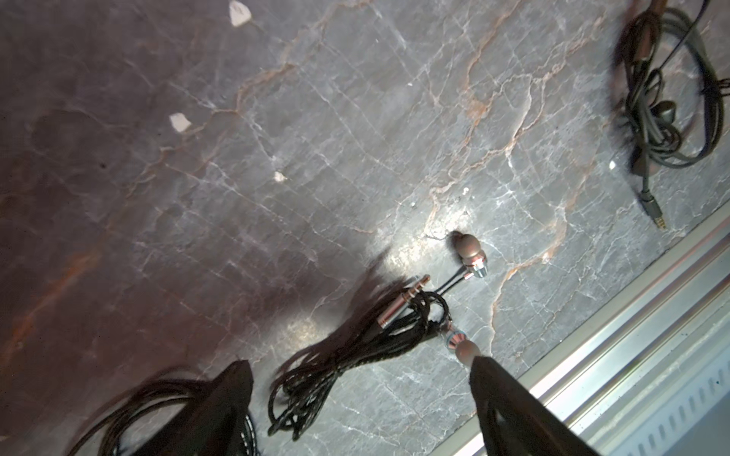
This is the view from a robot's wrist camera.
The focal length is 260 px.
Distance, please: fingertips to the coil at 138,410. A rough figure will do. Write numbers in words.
one hundred six millimetres
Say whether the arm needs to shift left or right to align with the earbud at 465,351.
right
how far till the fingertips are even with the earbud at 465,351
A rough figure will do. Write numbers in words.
twenty-eight millimetres
